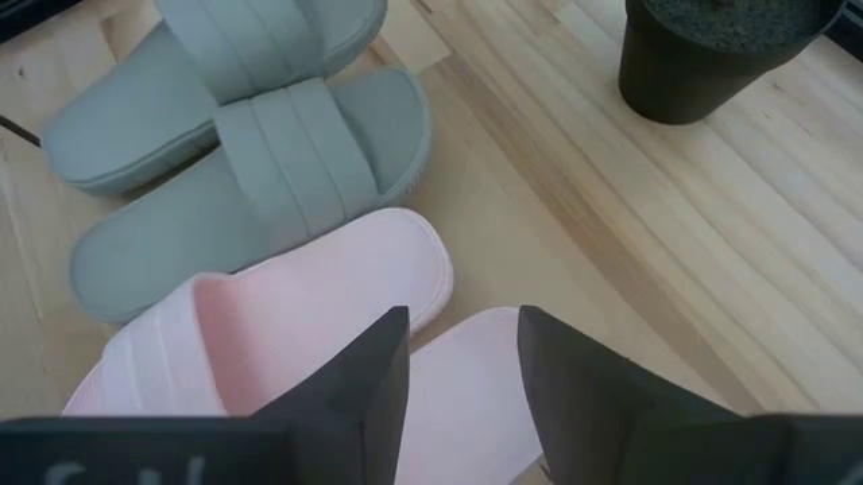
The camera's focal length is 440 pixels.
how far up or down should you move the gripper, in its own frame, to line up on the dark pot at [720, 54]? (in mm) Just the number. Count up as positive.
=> 72
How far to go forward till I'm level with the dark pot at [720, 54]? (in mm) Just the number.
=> 180
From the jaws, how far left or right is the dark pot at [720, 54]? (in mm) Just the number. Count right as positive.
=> 160
